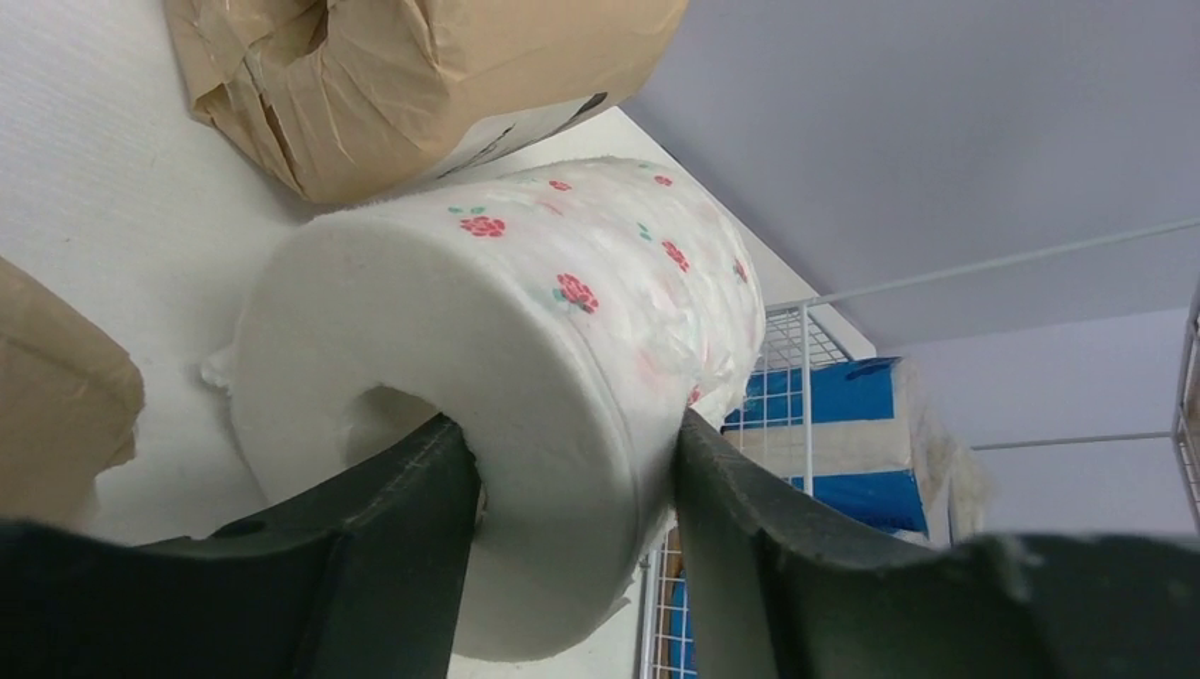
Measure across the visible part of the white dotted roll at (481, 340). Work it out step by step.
Real size ~ 8.4 cm
Edges: (328, 215), (668, 493)
Size in pixels = sqrt((668 - 328)**2 + (493 - 215)**2) = 439 px
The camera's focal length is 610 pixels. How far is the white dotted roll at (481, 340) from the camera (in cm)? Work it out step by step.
Depth = focal length * real size / size in pixels = 610 * 8.4 / 439 = 11.7 cm
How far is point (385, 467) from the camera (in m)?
0.098
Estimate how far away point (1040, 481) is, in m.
0.668
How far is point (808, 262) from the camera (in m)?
0.550
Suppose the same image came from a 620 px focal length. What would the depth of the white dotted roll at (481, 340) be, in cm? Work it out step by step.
Depth = focal length * real size / size in pixels = 620 * 8.4 / 439 = 11.9 cm
